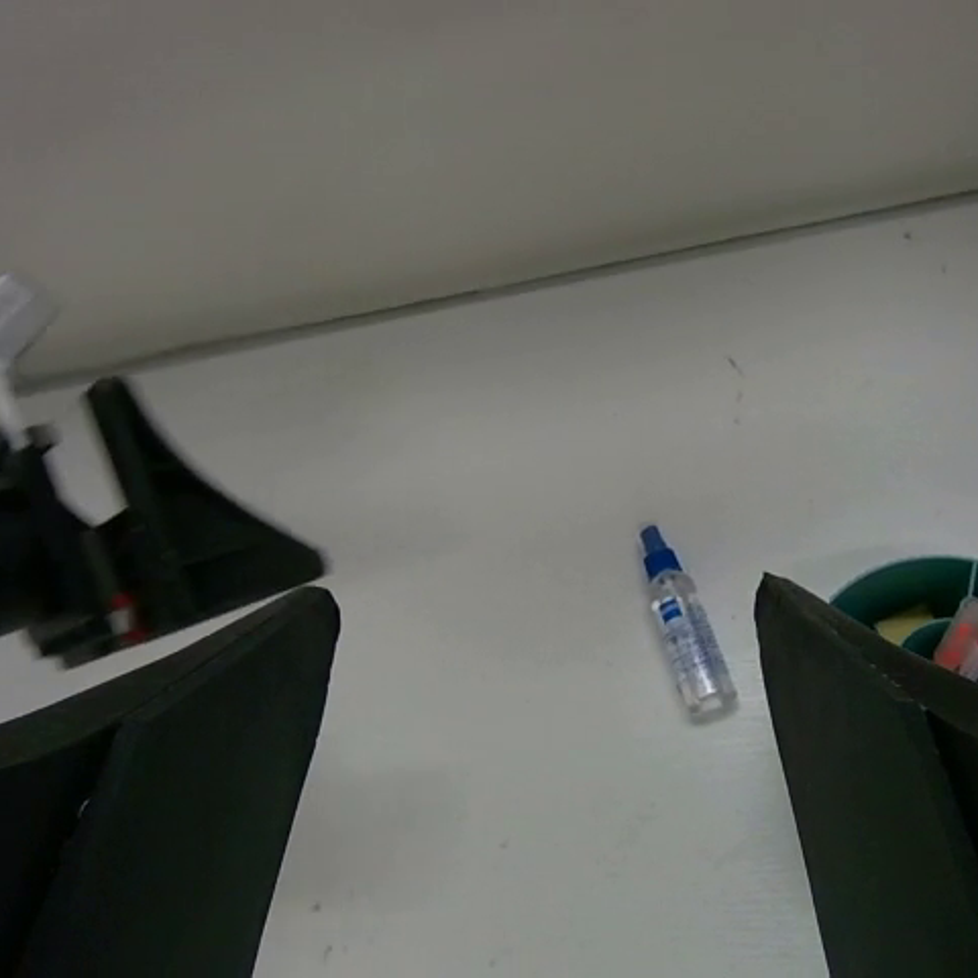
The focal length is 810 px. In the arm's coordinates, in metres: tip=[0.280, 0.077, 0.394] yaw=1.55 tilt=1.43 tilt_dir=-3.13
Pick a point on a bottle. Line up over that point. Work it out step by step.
Bottle: at (693, 650)
Spot straight below the gripper: (743, 862)
Error right in the picture ≈ -0.017 m
Error up in the picture ≈ 0.128 m
Picture right, in the arm's axes = (cos(yaw), sin(yaw)) = (cos(1.55), sin(1.55)) = (0.021, 1.000)
Picture up, in the arm's axes = (-sin(yaw), cos(yaw)) = (-1.000, 0.021)
Move = error right × picture right + error up × picture up = -0.017 × (0.021, 1.000) + 0.128 × (-1.000, 0.021) = (-0.128, -0.014) m
Target = tip + move = (0.280, 0.077) + (-0.128, -0.014) = (0.152, 0.063) m
Distance to move = √((-0.128)² + (-0.014)²) = 0.129 m
Lined up before moving (within 0.02 m)? 0.129 ≥ 0.02, so no
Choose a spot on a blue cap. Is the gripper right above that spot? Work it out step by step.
Blue cap: at (661, 559)
Spot straight below the gripper: (743, 862)
Error right in the picture ≈ -0.032 m
Error up in the picture ≈ 0.191 m
Picture right, in the arm's axes = (cos(yaw), sin(yaw)) = (cos(1.55), sin(1.55)) = (0.021, 1.000)
Picture up, in the arm's axes = (-sin(yaw), cos(yaw)) = (-1.000, 0.021)
Move = error right × picture right + error up × picture up = -0.032 × (0.021, 1.000) + 0.191 × (-1.000, 0.021) = (-0.192, -0.028) m
Target = tip + move = (0.280, 0.077) + (-0.192, -0.028) = (0.088, 0.049) m
Distance to move = √((-0.192)² + (-0.028)²) = 0.194 m
Lined up (within 0.02 m)? 0.194 ≥ 0.02, so no
